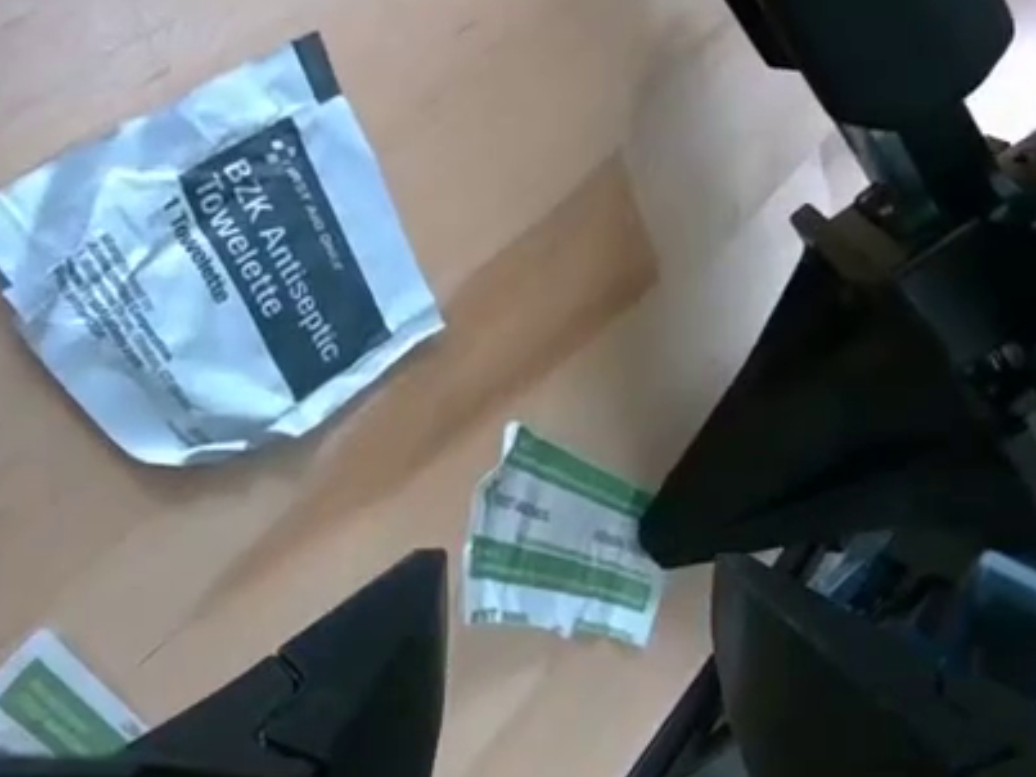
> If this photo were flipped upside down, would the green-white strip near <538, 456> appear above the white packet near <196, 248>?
yes
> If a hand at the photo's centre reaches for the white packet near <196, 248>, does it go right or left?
left
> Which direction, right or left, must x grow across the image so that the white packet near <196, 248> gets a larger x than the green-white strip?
left
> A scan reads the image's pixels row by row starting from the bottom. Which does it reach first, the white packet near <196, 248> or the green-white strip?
the green-white strip
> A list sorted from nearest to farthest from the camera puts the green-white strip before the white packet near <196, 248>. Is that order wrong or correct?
wrong
